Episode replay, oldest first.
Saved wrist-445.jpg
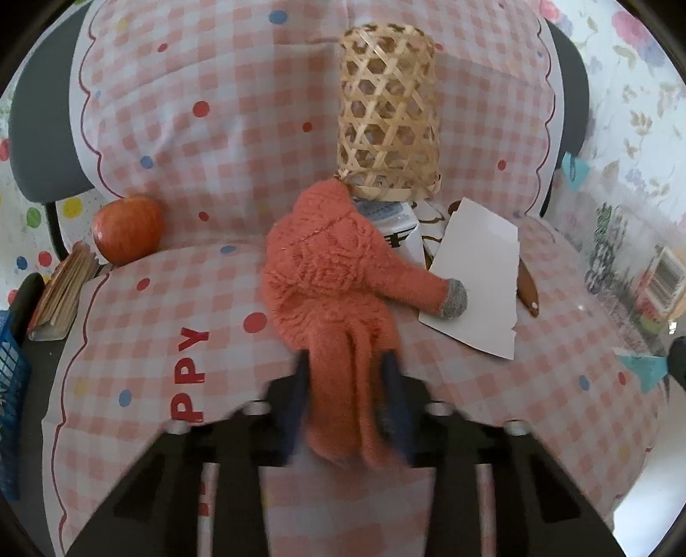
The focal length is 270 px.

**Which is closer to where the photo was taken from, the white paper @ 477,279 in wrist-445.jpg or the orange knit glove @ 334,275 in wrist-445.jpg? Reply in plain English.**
the orange knit glove

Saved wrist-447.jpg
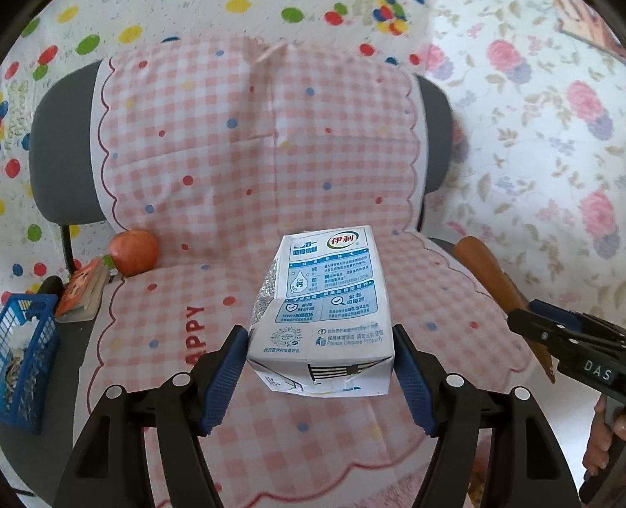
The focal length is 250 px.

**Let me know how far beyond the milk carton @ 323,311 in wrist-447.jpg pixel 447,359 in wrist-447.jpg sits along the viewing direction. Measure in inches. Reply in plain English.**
Around 4.6 inches, I think.

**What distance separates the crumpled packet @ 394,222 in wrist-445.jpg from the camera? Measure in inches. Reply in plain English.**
The crumpled packet @ 394,222 in wrist-445.jpg sits about 6.4 inches away.

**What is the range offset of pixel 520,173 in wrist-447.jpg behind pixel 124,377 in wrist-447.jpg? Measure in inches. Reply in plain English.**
Depth difference is 11.0 inches.

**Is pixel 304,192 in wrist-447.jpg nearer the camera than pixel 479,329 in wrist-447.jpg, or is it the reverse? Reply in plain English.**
I'd say pixel 479,329 in wrist-447.jpg.

